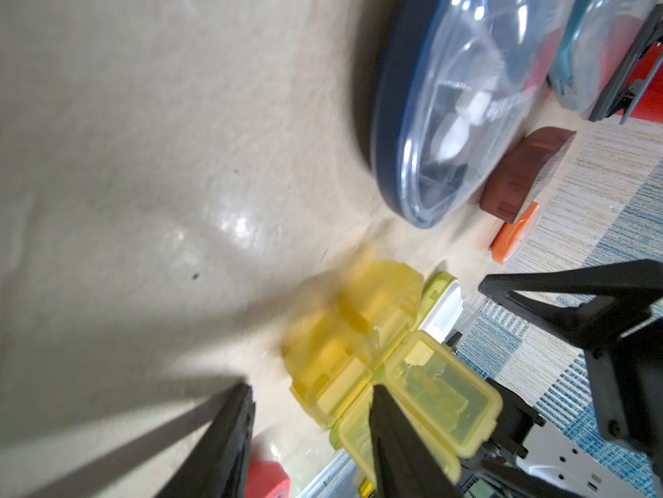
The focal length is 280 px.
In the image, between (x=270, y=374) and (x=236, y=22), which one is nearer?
(x=236, y=22)

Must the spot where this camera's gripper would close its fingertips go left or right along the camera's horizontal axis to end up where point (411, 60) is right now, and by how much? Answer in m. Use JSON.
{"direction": "right", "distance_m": 0.020}

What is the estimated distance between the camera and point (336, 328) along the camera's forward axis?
10.1 centimetres

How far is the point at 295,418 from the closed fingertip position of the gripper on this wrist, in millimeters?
50

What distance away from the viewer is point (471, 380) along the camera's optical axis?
125mm

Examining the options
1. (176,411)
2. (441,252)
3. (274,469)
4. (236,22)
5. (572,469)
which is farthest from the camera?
(572,469)

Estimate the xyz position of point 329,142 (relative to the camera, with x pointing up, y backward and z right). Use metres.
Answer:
(0.022, -0.060, -0.001)

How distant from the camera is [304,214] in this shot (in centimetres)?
6.5

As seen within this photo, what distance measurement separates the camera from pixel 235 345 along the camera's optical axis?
0.072m

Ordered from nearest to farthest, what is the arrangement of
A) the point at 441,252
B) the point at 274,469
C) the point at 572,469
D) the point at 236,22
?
the point at 236,22
the point at 274,469
the point at 441,252
the point at 572,469

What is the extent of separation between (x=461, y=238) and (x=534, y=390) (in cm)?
70.8

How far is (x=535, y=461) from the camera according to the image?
373mm

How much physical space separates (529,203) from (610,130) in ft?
1.844

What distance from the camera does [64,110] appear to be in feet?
0.097

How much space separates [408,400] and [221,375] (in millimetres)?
80

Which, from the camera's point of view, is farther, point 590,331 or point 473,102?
point 590,331

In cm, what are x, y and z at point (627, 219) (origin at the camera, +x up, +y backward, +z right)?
(5.2, -55.7, 55.3)

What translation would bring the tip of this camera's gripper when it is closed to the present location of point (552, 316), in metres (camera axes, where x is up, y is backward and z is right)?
(0.007, -0.097, 0.150)

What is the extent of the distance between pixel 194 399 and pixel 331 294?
4.9 cm

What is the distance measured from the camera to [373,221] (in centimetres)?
9.3

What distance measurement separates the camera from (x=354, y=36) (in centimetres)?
5.1

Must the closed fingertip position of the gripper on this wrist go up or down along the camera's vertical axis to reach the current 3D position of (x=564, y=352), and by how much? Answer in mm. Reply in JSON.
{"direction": "down", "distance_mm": 163}

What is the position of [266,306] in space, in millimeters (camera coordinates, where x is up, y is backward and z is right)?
(-14, -73, -18)

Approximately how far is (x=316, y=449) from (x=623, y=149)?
2.351 ft

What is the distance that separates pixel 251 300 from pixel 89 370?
32mm

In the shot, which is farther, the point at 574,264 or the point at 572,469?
the point at 574,264

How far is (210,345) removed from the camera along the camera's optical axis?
0.065 metres
